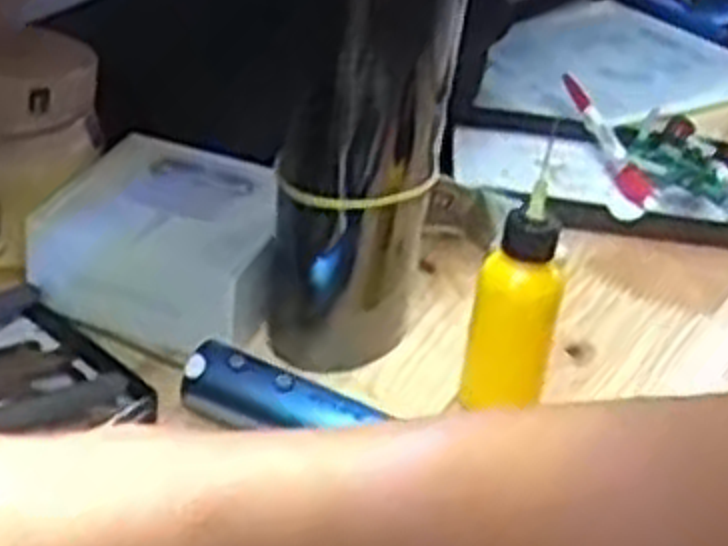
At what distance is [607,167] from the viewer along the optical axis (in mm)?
732

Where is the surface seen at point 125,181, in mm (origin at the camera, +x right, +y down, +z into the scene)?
(-109, -42, 602)

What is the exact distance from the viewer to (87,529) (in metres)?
0.262

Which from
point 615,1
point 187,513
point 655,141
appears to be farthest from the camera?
point 615,1

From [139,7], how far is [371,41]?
115mm

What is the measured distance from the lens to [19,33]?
627mm

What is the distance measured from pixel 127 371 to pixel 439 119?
167mm

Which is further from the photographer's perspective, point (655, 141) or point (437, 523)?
point (655, 141)

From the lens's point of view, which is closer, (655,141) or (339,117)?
(339,117)

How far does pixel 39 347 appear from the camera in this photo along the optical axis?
563 mm

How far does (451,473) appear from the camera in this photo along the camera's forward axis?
0.938 feet

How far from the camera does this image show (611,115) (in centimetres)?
75.9

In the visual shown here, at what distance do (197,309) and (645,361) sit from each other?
202mm

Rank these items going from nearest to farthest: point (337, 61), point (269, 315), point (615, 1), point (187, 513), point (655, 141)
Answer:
point (187, 513)
point (337, 61)
point (269, 315)
point (655, 141)
point (615, 1)

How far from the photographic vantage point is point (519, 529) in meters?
0.286

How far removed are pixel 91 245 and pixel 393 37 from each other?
0.524 ft

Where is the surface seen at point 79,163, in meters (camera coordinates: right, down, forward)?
(-0.132, -0.051, 0.608)

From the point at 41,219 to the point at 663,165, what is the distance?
32.8 centimetres

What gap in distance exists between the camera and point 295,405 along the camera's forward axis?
510mm

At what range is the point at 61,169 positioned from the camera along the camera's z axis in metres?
0.602

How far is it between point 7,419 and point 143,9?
0.614 ft

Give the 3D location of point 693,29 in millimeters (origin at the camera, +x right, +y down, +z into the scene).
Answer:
(219, -162, 899)
